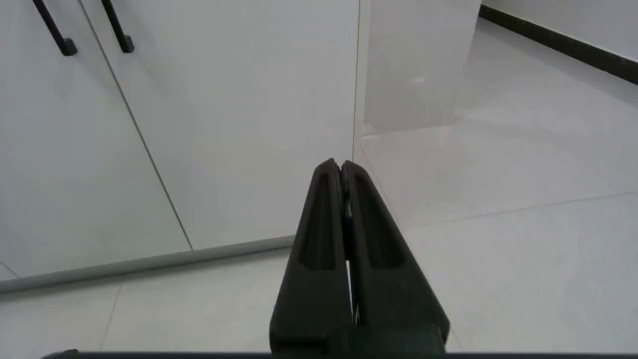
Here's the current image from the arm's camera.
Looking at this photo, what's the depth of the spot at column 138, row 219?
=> Approximately 0.690 metres.
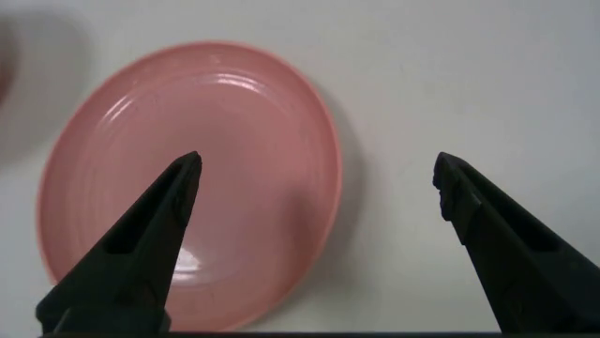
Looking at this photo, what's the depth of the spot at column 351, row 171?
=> Approximately 0.171 metres.
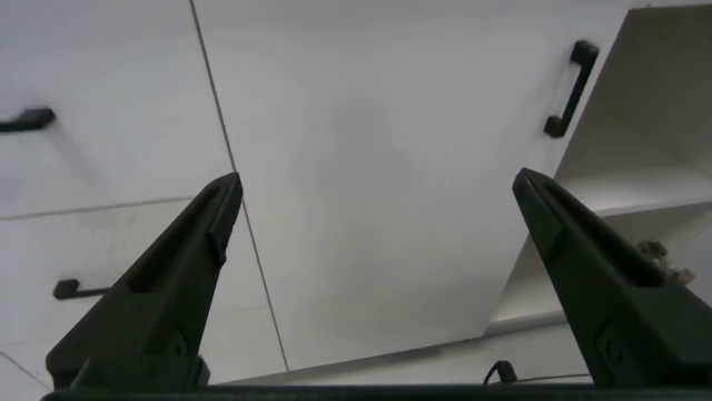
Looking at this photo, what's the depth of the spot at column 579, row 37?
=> Approximately 0.345 metres.
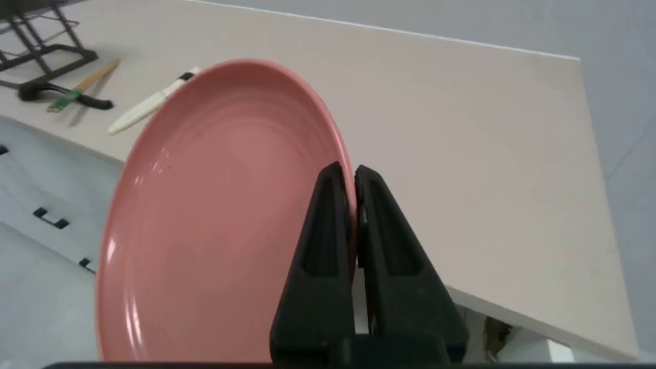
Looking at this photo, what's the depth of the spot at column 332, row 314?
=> Approximately 0.069 metres.
